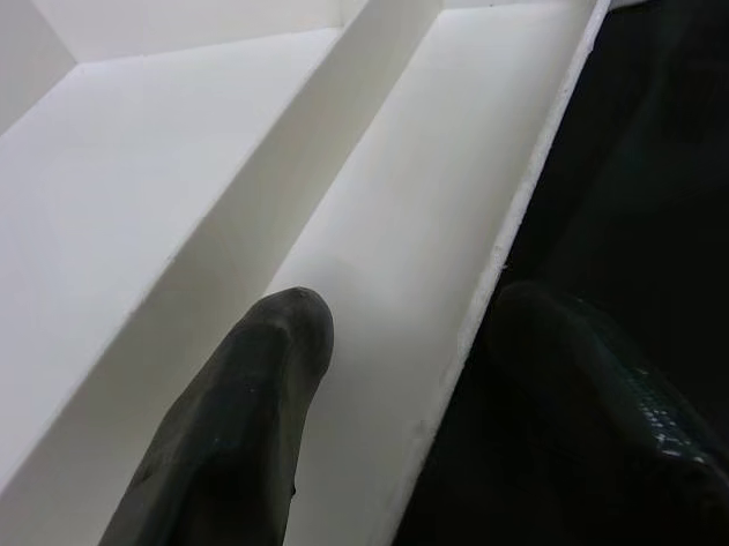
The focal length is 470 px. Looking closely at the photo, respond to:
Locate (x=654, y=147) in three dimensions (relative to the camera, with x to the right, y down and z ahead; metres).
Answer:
(0.076, -0.033, 0.122)

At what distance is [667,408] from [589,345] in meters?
0.01

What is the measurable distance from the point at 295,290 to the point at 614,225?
0.08 metres

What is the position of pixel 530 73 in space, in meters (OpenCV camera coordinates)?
(0.057, -0.068, 0.159)

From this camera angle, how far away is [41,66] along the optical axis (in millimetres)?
276

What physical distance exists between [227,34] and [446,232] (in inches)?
6.96

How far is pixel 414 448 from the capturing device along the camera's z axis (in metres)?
0.08

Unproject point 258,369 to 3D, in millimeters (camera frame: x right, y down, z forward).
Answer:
(-15, 13, 65)

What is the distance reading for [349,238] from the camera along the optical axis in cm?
13.9

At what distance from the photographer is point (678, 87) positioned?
131mm

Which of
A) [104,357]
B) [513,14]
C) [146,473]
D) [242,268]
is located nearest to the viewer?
[146,473]

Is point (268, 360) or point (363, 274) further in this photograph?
point (363, 274)

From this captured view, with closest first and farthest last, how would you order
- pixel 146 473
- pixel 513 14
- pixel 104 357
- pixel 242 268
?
pixel 146 473 → pixel 104 357 → pixel 242 268 → pixel 513 14

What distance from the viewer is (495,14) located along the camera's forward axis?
187 mm

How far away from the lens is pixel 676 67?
135 millimetres

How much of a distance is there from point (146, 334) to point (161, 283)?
0.035 feet

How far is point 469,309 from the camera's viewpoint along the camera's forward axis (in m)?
0.10

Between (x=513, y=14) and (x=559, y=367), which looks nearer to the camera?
(x=559, y=367)

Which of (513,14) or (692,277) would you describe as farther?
(513,14)

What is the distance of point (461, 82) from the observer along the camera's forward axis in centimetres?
16.9

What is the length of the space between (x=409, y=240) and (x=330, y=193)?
0.04 metres

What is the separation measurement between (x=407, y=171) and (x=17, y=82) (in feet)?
0.82

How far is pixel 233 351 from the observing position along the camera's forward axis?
0.224ft
